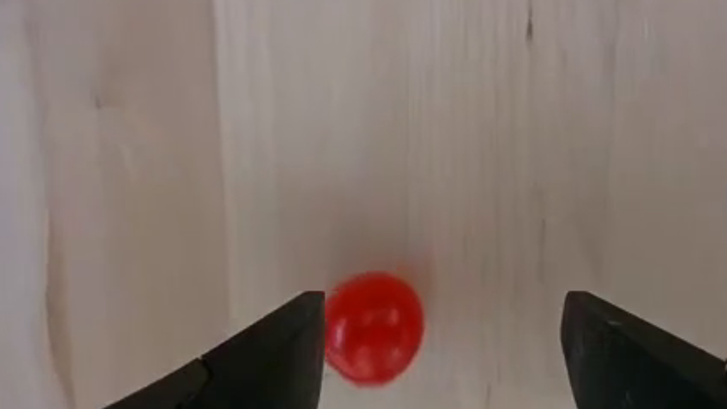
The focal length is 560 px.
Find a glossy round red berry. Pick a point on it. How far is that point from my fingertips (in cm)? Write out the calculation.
Where the fingertips would meet: at (450, 318), depth ≈ 11.0 cm
Glossy round red berry: at (372, 327), depth ≈ 11.7 cm
Ahead = object depth - fingertip depth = 11.7 - 11.0 = 0.7 cm
Right of the fingertips ≈ -1.6 cm
Down from the fingertips ≈ 0.3 cm
Straight-line distance = sqrt(ahead^2 + right^2 + down^2) = sqrt(0.7^2 + (-1.6)^2 + 0.3^2) = 1.8 cm
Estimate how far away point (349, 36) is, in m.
0.124
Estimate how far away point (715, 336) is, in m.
0.127
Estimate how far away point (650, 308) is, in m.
0.128
